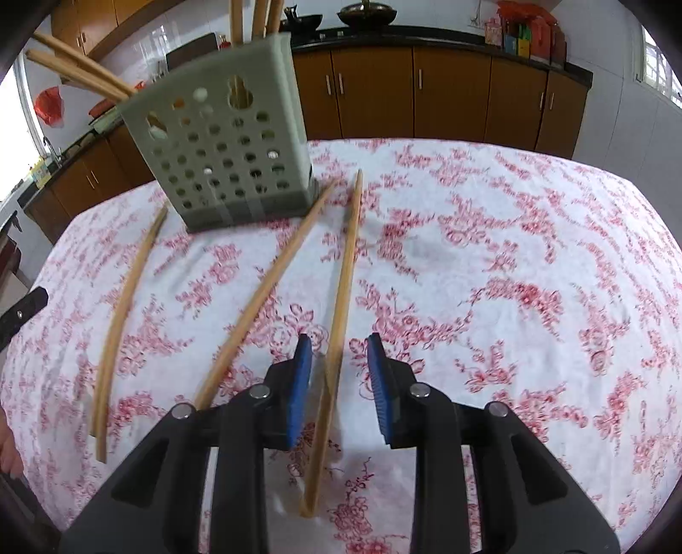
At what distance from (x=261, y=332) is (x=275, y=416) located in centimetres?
8.5

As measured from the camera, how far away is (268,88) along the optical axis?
12.6cm

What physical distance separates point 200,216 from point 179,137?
0.267 feet

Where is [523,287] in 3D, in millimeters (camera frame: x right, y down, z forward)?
(124, 7, 146)

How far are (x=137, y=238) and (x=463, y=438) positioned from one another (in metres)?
0.339

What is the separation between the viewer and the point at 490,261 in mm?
163

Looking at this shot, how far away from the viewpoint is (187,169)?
0.552 ft

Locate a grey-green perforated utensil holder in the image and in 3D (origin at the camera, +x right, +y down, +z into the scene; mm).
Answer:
[222,145], at (-84, -94, 156)

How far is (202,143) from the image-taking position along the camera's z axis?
0.152 meters

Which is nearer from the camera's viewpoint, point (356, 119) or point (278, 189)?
point (278, 189)

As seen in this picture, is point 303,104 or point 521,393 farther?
point 303,104

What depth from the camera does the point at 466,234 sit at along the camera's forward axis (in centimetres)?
18.2

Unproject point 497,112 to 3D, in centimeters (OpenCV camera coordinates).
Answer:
(85.4, -89.8, 101.9)

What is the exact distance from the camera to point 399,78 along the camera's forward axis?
96.7cm

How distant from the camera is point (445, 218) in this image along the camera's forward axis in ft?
0.639

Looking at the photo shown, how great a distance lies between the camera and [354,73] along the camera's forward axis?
0.965 metres

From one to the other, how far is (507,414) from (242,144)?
0.206 m

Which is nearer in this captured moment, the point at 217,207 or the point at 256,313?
the point at 256,313
